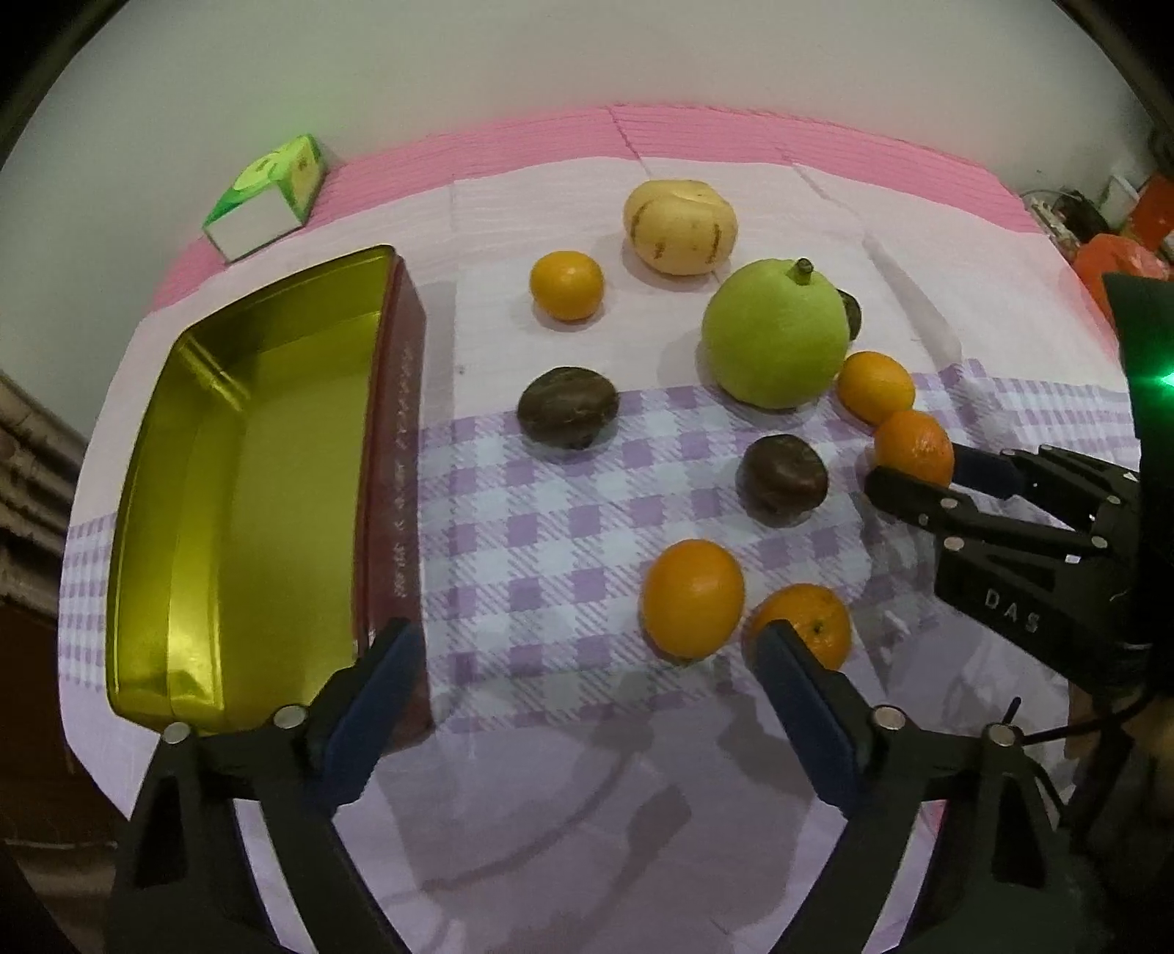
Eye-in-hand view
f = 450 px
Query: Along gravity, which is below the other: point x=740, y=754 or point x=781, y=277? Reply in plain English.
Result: Point x=740, y=754 is lower.
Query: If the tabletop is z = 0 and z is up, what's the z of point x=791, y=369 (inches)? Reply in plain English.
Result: Its height is 1.5 inches.
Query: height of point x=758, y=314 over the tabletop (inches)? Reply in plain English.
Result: It's 2.0 inches up.
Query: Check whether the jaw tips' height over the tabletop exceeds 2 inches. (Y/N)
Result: N
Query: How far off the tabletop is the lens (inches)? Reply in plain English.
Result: It's 6.8 inches up.
